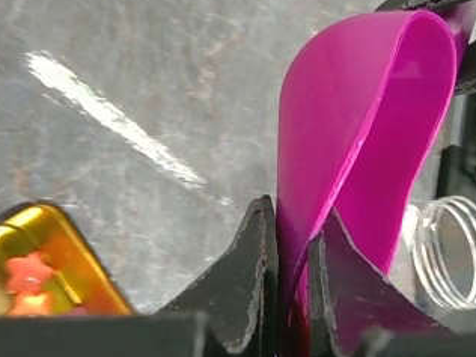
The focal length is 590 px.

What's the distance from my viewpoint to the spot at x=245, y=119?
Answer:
413mm, roughly.
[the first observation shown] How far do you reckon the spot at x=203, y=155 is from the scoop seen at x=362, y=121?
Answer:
Somewhere around 262mm.
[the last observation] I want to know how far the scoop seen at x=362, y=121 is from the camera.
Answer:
That's 126mm.
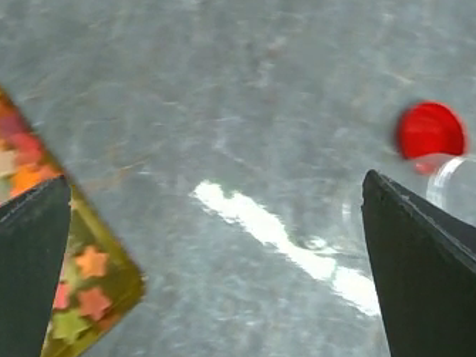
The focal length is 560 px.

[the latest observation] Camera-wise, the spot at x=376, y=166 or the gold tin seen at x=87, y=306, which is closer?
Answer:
The gold tin seen at x=87, y=306 is in front.
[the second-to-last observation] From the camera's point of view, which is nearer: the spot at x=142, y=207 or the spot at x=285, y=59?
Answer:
The spot at x=142, y=207, it seems.
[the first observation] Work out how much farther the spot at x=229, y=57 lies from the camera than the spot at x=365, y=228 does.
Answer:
Estimated 245mm.
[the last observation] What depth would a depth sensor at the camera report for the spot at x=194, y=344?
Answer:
Roughly 411mm from the viewpoint.
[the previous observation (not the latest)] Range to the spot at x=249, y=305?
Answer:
Estimated at 83mm.
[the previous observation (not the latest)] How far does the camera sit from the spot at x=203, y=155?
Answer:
It's about 383mm away.
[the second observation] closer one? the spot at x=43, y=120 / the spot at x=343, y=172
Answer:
The spot at x=43, y=120, I think.
